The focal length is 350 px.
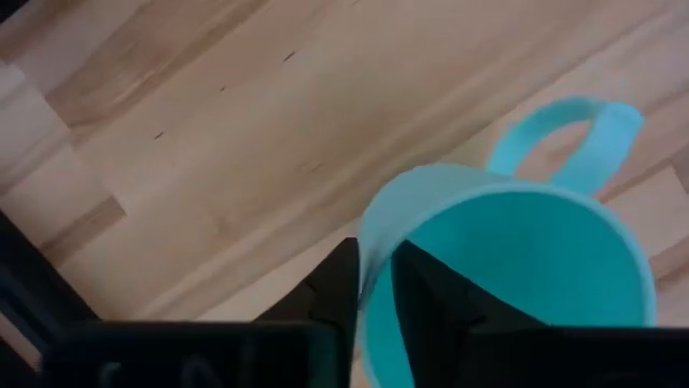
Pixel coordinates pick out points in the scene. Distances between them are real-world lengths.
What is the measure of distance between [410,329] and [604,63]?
6.83 inches

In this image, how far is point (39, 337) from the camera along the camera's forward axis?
18.2 cm

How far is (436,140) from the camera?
7.05 inches

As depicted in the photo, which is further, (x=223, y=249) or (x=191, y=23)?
(x=223, y=249)

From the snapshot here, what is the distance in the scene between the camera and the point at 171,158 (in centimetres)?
18.0

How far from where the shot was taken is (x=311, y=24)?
168 millimetres

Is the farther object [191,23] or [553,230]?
[191,23]

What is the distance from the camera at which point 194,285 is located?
0.193 metres

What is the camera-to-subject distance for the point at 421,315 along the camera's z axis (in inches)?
3.01

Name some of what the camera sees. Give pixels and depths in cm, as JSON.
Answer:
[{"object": "handle", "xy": [605, 149], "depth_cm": 9.9}]

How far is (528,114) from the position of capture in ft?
0.574

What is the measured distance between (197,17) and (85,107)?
0.073 meters

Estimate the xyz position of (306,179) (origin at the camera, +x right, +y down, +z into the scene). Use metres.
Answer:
(-0.021, -0.010, 0.182)

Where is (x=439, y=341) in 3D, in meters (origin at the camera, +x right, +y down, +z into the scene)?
(0.018, 0.027, 0.066)

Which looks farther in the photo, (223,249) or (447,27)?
(223,249)

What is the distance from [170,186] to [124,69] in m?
0.061

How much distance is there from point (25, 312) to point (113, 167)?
0.289 feet

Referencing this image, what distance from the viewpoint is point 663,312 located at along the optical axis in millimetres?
197
